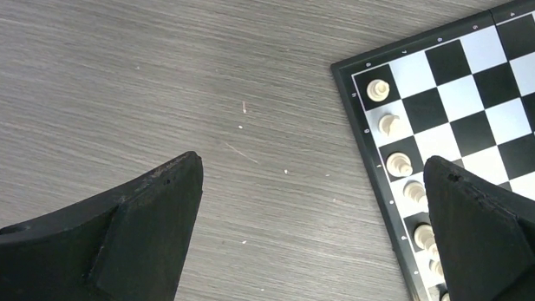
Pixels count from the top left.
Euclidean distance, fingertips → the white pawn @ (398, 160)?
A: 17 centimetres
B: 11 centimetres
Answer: A
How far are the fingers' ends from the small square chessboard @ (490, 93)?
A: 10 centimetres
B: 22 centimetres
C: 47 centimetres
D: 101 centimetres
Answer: B
